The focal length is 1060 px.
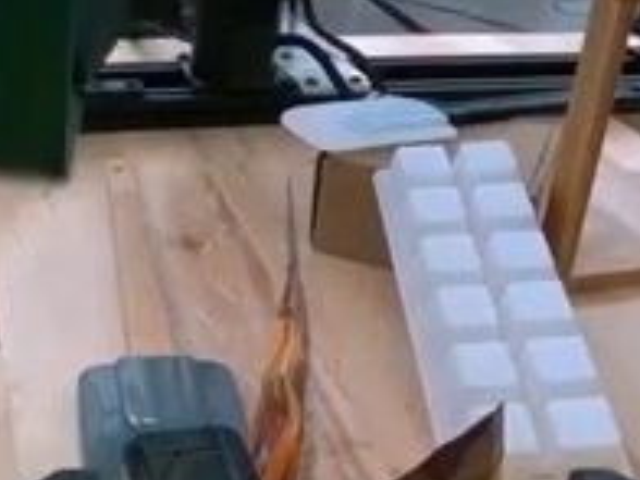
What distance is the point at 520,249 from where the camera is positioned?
44.3 centimetres

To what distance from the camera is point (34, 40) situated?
0.908 ft

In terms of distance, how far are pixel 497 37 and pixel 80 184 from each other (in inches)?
16.56

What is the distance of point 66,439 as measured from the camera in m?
0.385

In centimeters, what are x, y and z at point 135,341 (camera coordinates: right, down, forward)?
(-8.0, 4.4, 44.9)

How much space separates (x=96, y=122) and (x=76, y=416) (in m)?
0.292

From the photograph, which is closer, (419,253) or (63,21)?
(63,21)

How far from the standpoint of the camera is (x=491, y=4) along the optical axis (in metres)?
3.809

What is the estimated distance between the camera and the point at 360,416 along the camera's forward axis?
0.417 metres

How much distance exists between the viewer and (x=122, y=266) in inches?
19.96

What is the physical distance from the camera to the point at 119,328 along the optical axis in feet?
1.505

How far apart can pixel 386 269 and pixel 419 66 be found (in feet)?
0.978

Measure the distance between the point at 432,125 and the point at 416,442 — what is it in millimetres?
186

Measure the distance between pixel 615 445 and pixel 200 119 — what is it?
38.1cm

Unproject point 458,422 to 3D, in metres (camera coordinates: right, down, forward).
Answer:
(0.049, 0.066, 0.381)

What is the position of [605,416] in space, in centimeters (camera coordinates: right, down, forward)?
(10.1, 6.3, 37.9)

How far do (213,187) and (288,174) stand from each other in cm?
4.8

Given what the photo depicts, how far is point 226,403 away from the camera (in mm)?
403

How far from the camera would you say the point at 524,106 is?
2.427 ft
